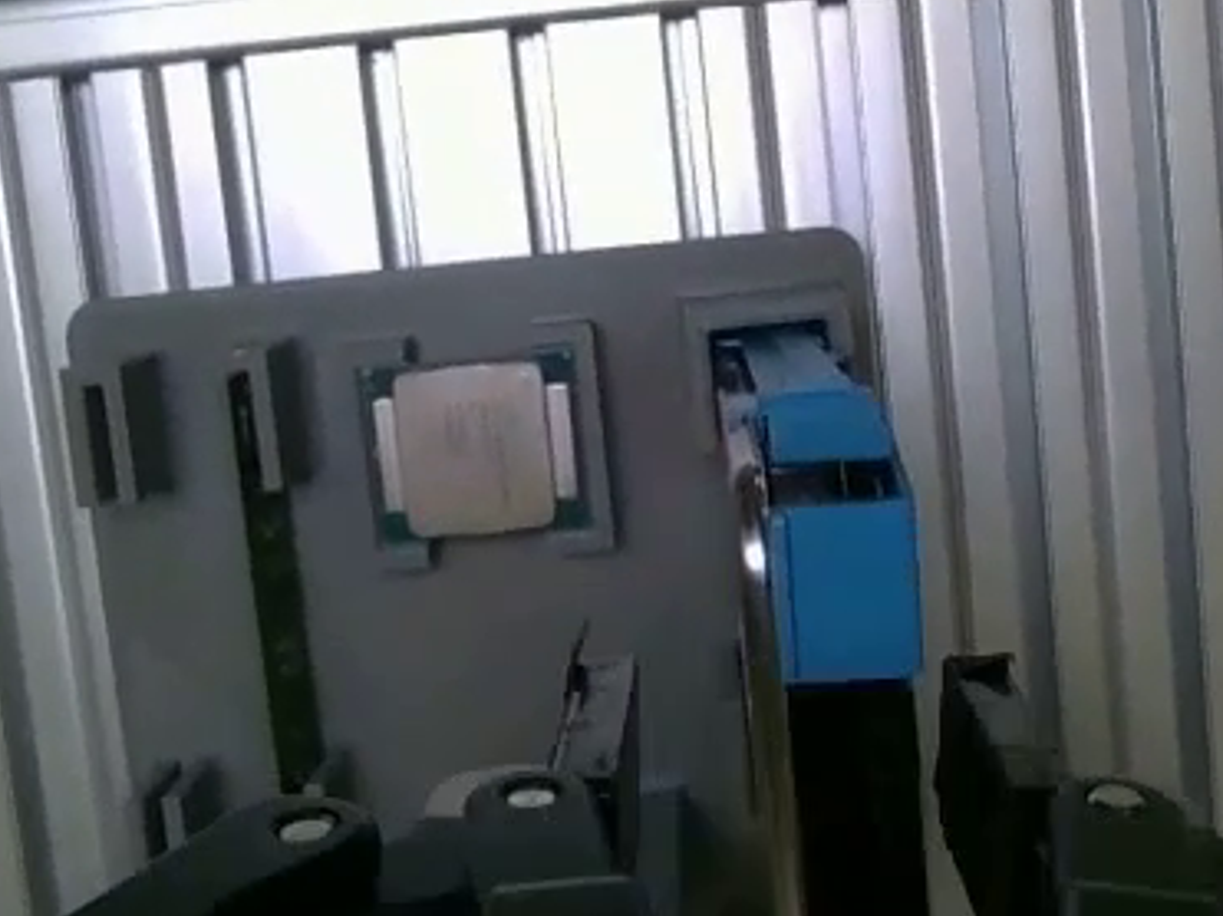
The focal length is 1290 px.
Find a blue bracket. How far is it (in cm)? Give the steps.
Pixel: (838, 528)
Edge pixels: (765, 518), (908, 489)
Span in pixels = √((908 − 765)² + (518 − 489)²) = 146 px
Real span ≈ 2.1 cm
Distance = focal length × real span ÷ span in pixels = 1290 × 2.1 ÷ 146 = 18.6 cm
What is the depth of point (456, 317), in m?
0.331
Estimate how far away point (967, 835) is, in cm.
12.5
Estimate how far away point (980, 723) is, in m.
0.126
